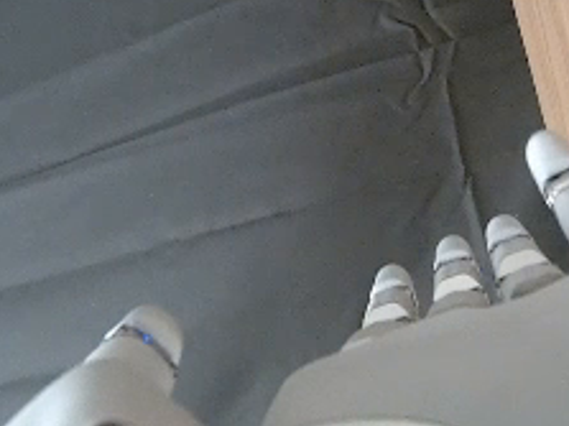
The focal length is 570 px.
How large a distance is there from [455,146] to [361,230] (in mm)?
114

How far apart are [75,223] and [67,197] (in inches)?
0.98

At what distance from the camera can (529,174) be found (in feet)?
1.620

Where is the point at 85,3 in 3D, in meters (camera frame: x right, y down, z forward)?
(-0.198, -0.199, 0.603)

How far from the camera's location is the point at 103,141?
58.8 centimetres

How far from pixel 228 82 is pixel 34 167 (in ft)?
0.695

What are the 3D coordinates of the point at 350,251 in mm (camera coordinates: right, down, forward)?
(65, 31, 530)

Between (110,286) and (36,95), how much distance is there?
196mm

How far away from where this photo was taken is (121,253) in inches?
22.84

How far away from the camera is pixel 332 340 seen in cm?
53.3

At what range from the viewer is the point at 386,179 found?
1.712ft

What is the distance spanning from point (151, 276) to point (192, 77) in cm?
18.0

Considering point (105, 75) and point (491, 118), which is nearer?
point (491, 118)

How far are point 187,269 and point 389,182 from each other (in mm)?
206

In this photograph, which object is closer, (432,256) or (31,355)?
(432,256)

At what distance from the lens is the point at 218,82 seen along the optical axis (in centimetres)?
55.8

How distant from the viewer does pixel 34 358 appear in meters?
0.599

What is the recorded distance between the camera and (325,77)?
53.3 cm

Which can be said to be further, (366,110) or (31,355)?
(31,355)

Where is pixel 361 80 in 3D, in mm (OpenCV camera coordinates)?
(75, -116, 525)

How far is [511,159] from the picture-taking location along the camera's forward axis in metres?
0.497
